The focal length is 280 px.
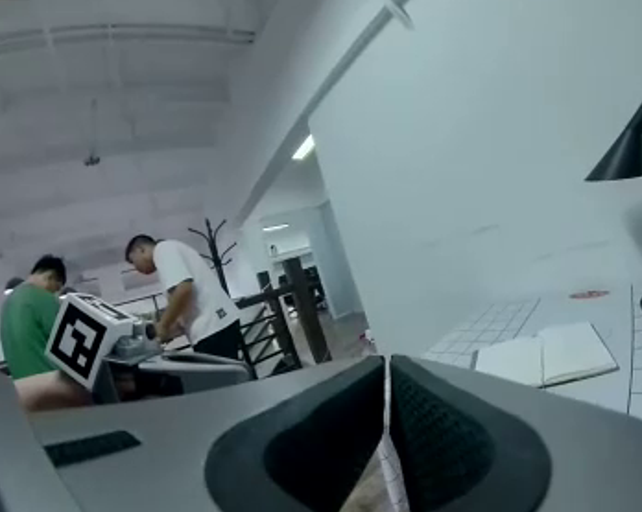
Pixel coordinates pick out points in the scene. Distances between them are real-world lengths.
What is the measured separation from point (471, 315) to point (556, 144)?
2.221 feet

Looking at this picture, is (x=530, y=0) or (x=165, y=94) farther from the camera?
(x=165, y=94)

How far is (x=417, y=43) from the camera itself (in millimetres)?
940

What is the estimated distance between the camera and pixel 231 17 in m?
2.04

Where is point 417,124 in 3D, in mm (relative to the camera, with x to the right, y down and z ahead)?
(409, -582, 1075)

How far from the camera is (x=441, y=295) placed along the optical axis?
1.20 m

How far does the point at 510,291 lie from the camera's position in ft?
2.91

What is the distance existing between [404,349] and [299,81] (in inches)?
75.32

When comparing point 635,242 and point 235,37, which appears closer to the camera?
point 635,242

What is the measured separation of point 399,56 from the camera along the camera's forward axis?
1.05 meters

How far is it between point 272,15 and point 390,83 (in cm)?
171.0

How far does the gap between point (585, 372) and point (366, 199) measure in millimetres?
1325

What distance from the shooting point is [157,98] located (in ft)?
10.13

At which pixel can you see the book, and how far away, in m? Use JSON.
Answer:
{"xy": [545, 360], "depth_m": 0.452}

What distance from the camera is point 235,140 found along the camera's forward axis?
11.356 ft

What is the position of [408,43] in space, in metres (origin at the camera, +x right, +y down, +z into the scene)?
(0.350, -0.957, 0.981)

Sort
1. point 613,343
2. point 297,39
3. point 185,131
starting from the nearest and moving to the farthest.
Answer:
1. point 613,343
2. point 297,39
3. point 185,131

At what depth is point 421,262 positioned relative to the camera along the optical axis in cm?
126.8
